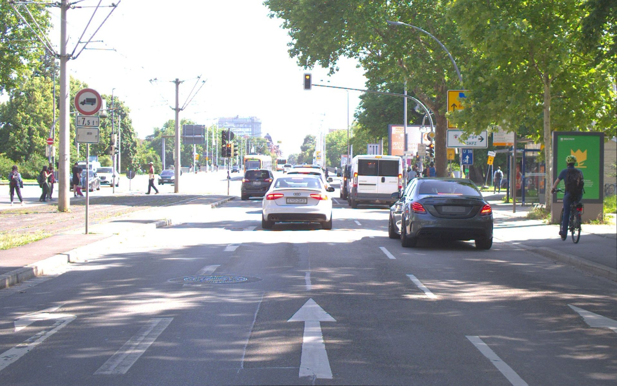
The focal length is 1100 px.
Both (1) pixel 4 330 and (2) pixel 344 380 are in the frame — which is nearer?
(2) pixel 344 380

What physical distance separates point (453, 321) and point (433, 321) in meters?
0.20

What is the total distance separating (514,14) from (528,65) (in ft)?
10.8

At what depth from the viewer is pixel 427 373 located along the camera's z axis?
8379 millimetres

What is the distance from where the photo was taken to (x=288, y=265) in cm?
1709

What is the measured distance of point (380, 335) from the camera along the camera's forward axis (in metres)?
10.2

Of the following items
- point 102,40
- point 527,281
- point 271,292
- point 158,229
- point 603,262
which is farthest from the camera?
point 102,40

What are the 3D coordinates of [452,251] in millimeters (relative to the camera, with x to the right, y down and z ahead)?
(2745, 1168, 20705)

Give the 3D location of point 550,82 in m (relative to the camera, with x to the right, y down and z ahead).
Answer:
(7.52, -3.27, 33.96)

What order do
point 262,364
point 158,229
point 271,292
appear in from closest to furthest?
1. point 262,364
2. point 271,292
3. point 158,229

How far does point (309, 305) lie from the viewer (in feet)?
39.9

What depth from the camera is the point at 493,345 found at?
9.69 m

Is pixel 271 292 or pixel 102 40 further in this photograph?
pixel 102 40

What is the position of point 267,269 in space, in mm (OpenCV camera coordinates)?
(-585, 1195, 16453)

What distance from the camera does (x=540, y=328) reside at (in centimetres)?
1092

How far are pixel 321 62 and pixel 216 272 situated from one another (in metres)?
46.4

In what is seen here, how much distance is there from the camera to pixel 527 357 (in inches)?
360

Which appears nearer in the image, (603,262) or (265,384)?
(265,384)

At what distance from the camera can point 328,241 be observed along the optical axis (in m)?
22.8

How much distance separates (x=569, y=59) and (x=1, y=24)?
3722cm

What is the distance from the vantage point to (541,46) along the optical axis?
1304 inches

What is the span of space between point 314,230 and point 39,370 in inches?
734

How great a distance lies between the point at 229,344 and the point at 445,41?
4689cm
